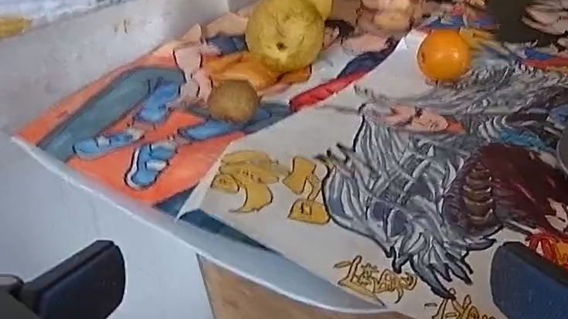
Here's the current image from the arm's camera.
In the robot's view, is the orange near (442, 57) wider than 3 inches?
no
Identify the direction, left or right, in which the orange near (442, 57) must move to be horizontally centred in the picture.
left
